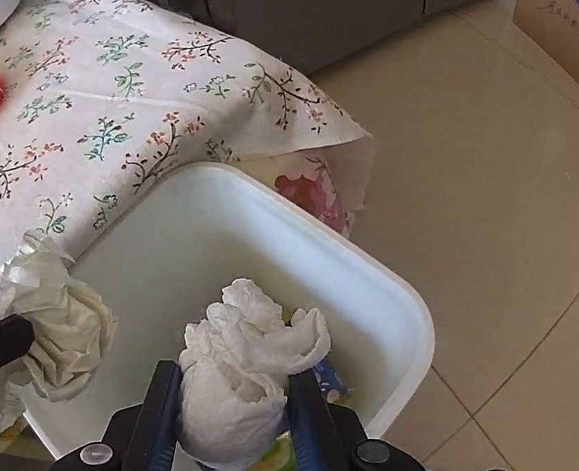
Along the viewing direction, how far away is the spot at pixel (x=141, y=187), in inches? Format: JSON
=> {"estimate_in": 10}
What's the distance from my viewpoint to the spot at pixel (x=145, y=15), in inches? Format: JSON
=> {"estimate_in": 13}
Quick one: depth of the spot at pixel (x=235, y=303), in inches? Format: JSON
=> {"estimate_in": 5}
